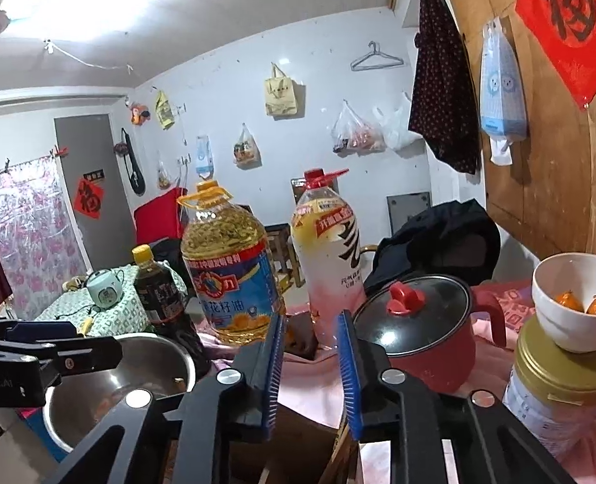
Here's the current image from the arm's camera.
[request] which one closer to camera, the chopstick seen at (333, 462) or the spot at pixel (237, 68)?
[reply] chopstick seen at (333, 462)
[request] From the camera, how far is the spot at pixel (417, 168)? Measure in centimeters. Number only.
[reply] 224.2
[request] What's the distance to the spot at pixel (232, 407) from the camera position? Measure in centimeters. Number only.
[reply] 7.4
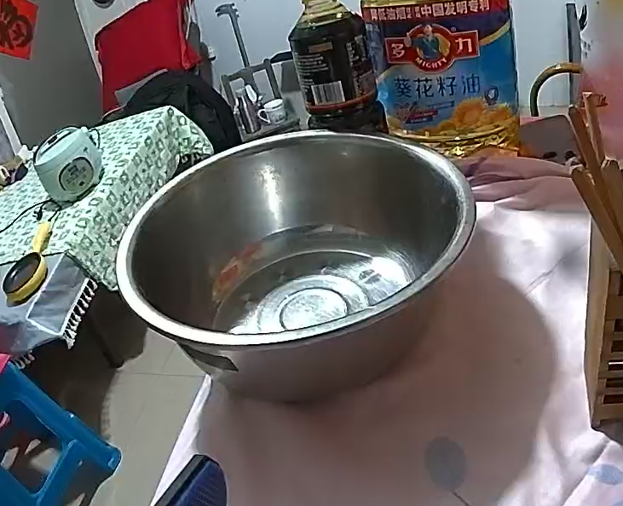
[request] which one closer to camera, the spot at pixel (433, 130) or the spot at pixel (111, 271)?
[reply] spot at pixel (433, 130)
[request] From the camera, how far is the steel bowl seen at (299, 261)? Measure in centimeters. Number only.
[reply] 50.9
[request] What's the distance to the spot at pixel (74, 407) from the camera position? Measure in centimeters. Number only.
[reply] 160.0
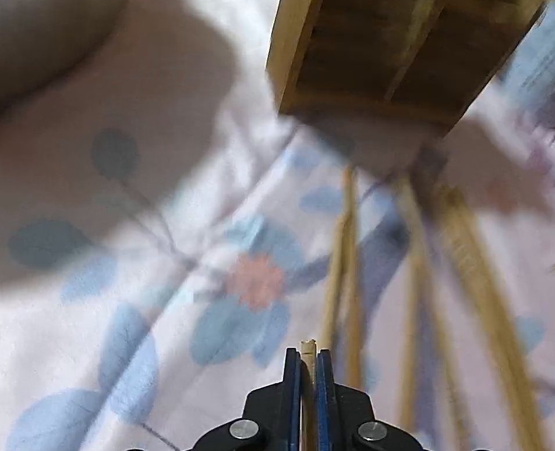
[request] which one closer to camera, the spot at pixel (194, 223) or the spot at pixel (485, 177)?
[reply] spot at pixel (194, 223)
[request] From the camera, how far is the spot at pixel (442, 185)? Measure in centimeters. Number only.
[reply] 22.4
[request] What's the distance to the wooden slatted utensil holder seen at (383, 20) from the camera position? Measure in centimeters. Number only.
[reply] 16.6
